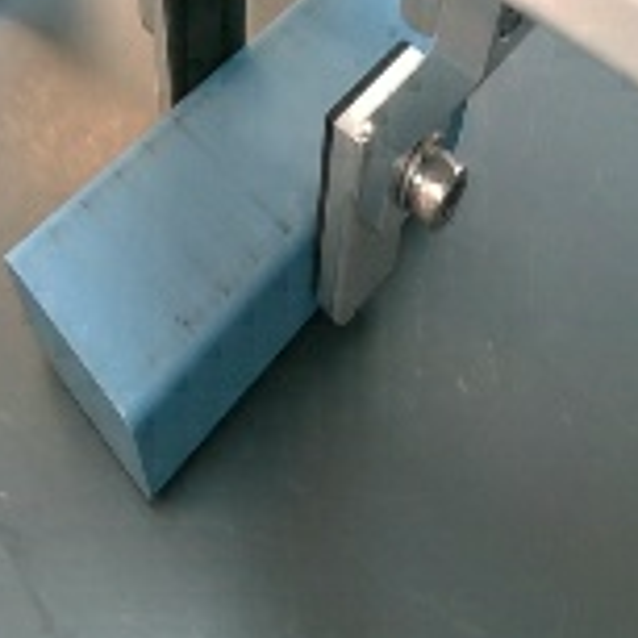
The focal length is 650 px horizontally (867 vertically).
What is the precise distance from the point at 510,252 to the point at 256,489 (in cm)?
7.6

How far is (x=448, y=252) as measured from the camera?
6.30 inches

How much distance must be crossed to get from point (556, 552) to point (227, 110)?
9.3cm

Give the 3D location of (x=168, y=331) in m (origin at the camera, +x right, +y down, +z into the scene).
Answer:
(-0.026, 0.002, 0.112)

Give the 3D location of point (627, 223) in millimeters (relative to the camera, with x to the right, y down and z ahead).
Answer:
(75, -18, 168)

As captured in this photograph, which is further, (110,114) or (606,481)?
(110,114)

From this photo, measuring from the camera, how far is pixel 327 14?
5.97 inches

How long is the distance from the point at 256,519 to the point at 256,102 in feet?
0.21

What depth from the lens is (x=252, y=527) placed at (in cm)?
12.7

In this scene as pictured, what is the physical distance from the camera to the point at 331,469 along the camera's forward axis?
134 mm

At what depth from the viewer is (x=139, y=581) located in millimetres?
121

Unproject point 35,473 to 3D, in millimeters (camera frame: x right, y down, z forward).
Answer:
(-59, 24, 128)

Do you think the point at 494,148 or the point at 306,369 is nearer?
the point at 306,369

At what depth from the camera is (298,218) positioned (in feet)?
0.41

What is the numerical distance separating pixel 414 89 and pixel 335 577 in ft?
0.22

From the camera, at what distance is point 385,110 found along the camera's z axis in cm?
10.7

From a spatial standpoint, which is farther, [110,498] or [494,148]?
[494,148]

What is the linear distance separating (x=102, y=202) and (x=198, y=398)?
1.37 inches

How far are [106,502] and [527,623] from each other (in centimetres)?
8.2

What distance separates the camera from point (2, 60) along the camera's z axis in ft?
0.59

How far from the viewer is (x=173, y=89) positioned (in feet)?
0.46

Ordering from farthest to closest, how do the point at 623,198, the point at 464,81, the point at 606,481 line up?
1. the point at 623,198
2. the point at 606,481
3. the point at 464,81

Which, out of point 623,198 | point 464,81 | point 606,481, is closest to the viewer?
point 464,81
